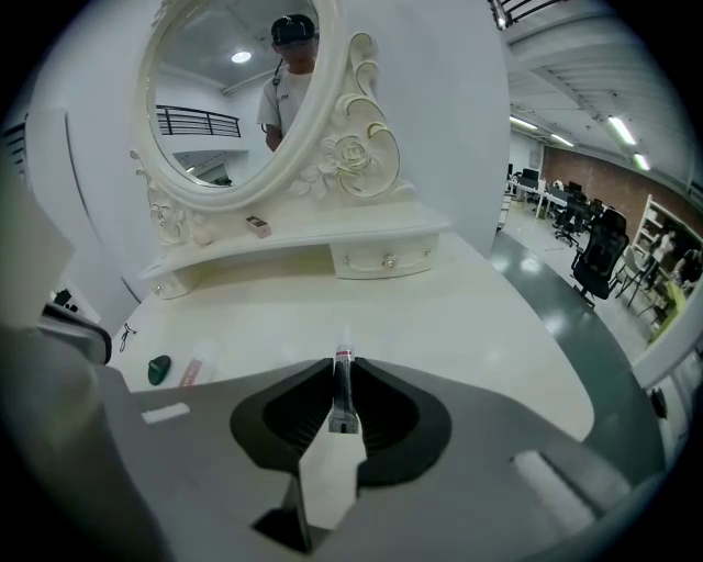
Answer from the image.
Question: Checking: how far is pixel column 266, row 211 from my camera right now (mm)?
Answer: I'd say 317 millimeters.

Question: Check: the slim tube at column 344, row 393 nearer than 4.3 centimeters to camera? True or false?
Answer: false

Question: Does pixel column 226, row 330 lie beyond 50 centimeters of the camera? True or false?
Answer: false

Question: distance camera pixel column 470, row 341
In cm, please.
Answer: Close to 15.8 centimeters.

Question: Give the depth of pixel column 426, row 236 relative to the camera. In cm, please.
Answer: The depth is 22.6 centimeters.

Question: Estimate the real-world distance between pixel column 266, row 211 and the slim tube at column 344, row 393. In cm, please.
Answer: Close to 35.3 centimeters.

